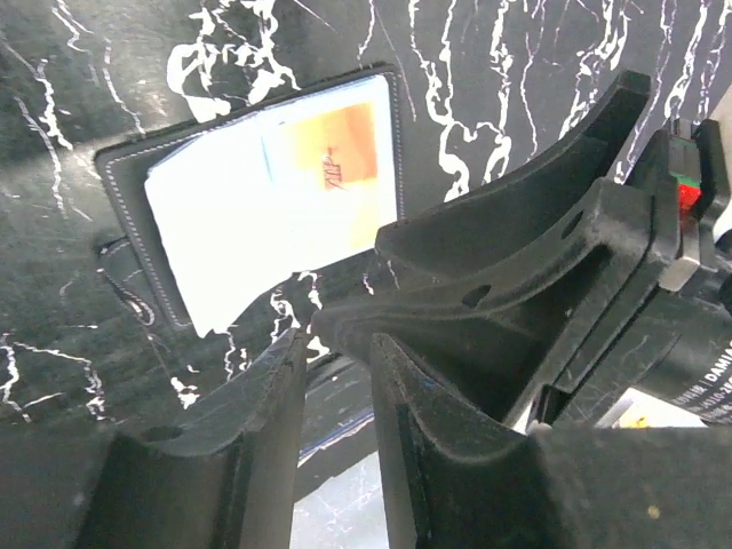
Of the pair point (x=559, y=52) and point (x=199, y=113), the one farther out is point (x=559, y=52).
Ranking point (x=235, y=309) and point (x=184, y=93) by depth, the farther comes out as point (x=235, y=309).
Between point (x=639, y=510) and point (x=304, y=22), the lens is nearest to point (x=639, y=510).
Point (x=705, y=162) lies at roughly 0.131 m from the camera.
